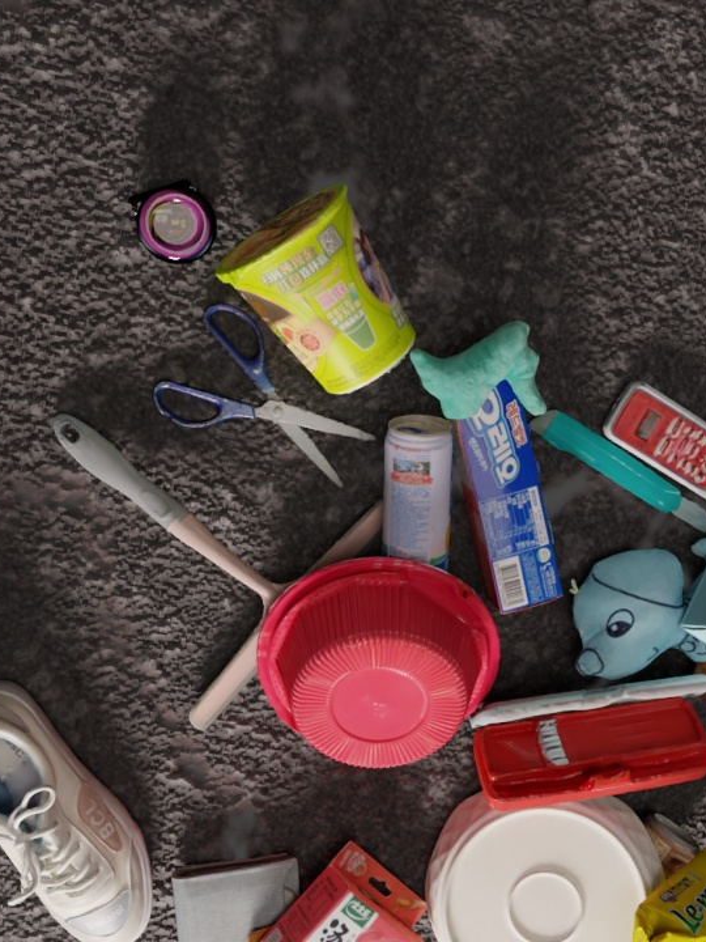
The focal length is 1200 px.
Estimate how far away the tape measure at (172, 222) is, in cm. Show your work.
Edges: (165, 184), (186, 263)
True size ≈ 5.9 cm
Size in the image = √((186 − 165)² + (263 − 184)²) = 82 px
Depth = focal length × true size ÷ size in the image = 1200 × 5.9 ÷ 82 = 86.3 cm
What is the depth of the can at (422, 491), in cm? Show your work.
Edges: (420, 414), (415, 560)
True size ≈ 11.4 cm
Size in the image = √((420 − 415)² + (560 − 414)²) = 146 px
Depth = focal length × true size ÷ size in the image = 1200 × 11.4 ÷ 146 = 93.7 cm
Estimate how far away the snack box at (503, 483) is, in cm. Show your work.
Edges: (481, 387), (527, 609)
True size ≈ 18.0 cm
Size in the image = √((527 − 481)² + (609 − 387)²) = 227 px
Depth = focal length × true size ÷ size in the image = 1200 × 18.0 ÷ 227 = 95.2 cm
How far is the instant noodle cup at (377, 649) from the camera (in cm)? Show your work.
Edges: (256, 662), (499, 662)
True size ≈ 18.8 cm
Size in the image = 499 − 256 = 243 px
Depth = focal length × true size ÷ size in the image = 1200 × 18.8 ÷ 243 = 92.8 cm
